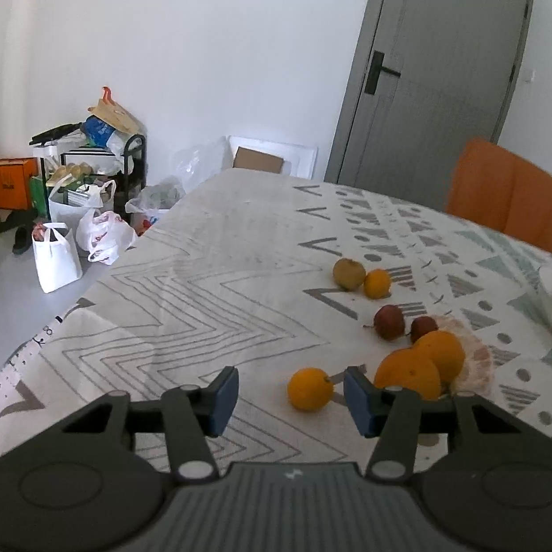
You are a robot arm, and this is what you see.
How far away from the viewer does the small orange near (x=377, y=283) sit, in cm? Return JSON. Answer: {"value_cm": 27.5}
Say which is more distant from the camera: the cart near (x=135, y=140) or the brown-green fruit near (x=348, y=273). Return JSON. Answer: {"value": "cart"}
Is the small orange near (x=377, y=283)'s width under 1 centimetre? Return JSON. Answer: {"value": false}
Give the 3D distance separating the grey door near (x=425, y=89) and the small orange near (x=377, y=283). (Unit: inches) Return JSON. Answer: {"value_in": 63.1}
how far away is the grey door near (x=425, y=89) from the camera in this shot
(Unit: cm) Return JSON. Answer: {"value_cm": 133.6}
